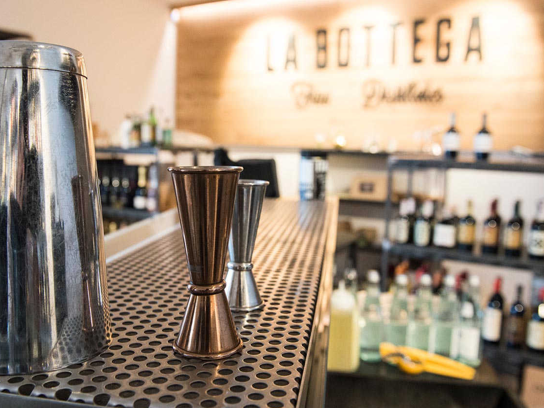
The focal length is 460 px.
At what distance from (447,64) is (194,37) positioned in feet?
8.98

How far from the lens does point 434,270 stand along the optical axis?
3.51m

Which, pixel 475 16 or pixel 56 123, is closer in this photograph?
pixel 56 123

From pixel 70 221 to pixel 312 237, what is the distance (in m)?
0.63

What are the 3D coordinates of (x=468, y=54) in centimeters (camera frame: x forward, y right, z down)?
(412, 172, -131)

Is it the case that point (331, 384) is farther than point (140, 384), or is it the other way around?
point (331, 384)

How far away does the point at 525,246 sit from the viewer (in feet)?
9.78

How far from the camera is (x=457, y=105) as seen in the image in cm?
418

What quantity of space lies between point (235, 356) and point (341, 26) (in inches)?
181

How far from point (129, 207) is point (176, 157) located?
27.5 inches

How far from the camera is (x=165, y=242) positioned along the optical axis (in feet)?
2.85

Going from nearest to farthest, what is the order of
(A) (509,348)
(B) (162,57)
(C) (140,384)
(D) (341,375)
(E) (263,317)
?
(C) (140,384) < (E) (263,317) < (D) (341,375) < (A) (509,348) < (B) (162,57)

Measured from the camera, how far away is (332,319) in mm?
1391

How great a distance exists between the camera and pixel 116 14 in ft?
14.8

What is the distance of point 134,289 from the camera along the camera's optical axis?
57cm

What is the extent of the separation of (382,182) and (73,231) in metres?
3.86

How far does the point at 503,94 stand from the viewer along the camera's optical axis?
4.05m

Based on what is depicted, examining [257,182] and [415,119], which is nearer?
[257,182]

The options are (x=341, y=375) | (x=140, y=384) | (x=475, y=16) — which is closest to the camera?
(x=140, y=384)

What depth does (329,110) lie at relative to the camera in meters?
4.59

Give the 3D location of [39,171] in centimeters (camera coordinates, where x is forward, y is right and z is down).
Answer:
(35, -18, -3)

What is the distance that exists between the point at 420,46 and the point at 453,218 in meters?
2.16

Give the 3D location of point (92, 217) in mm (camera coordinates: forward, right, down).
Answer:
(392, -158, 12)
